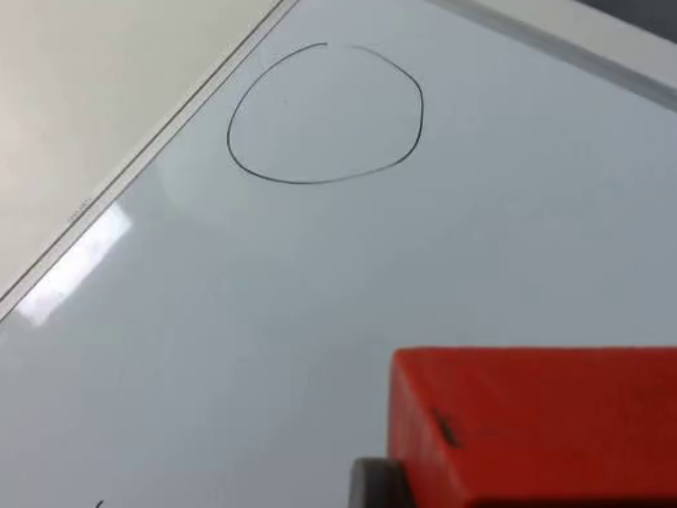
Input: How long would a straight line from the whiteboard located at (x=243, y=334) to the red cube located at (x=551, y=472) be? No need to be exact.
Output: 394 millimetres
